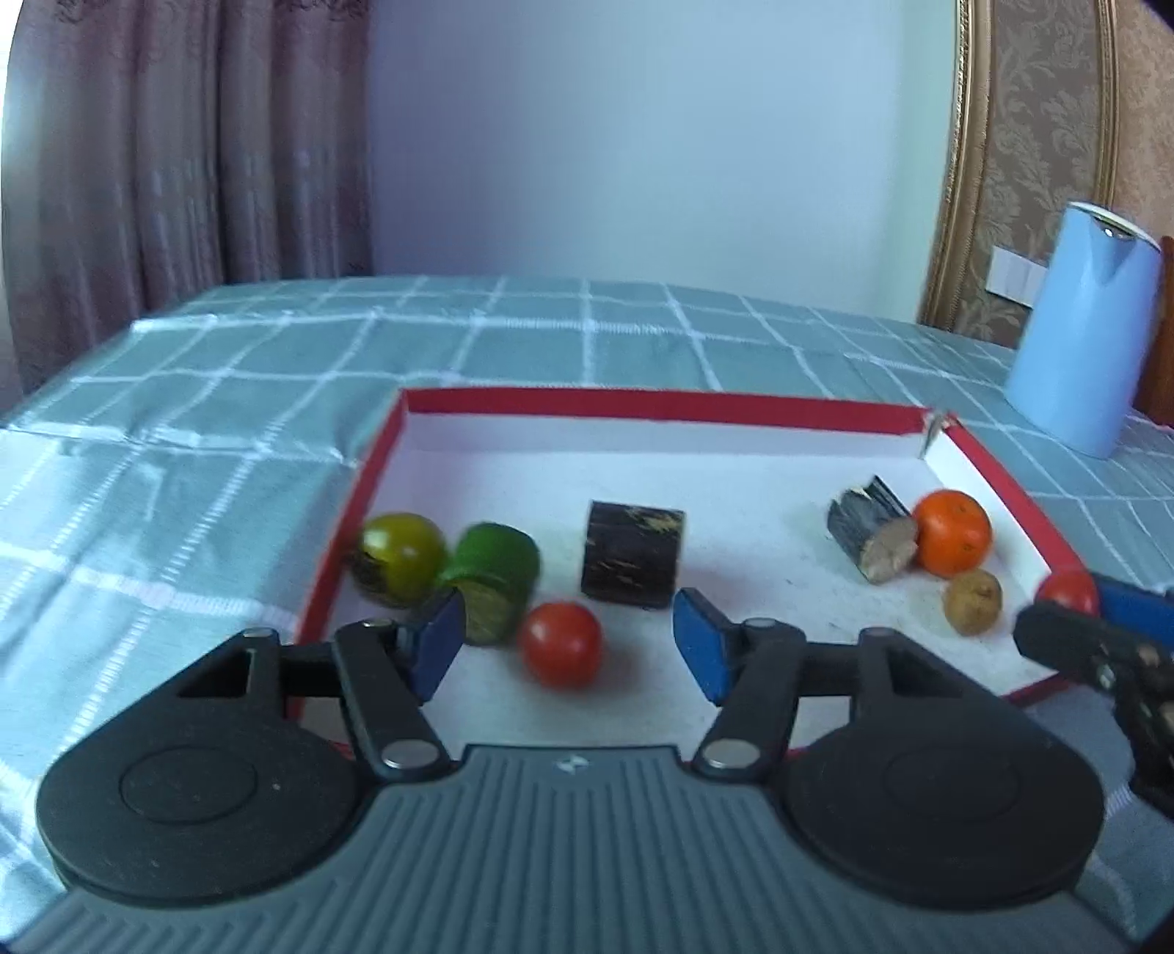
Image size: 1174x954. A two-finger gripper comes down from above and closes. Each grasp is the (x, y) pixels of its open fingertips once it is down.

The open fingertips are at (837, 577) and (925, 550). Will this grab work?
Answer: No

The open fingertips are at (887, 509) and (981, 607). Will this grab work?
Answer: No

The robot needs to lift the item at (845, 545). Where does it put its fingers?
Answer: [[805, 500], [910, 600]]

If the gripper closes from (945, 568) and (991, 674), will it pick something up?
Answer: No

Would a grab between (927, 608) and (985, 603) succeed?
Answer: Yes

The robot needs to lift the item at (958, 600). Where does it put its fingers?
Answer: [[927, 587], [996, 647]]

